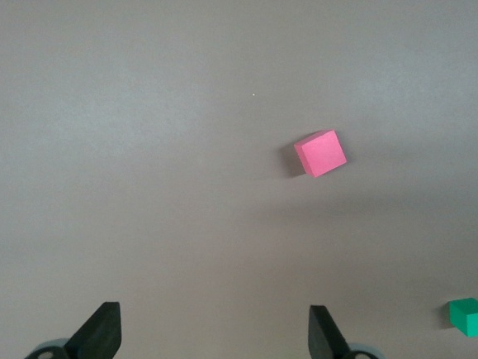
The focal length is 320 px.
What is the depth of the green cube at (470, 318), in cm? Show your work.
Physical size ≈ 7.3 cm
Edge pixels: (469, 298), (472, 335)
Size in pixels = √((472 - 469)² + (335 - 298)²) = 37 px
Depth = focal length × physical size / size in pixels = 320 × 7.3 / 37 = 63.1 cm
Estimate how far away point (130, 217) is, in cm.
60.7
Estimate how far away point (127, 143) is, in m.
0.577
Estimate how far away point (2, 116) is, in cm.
56.4
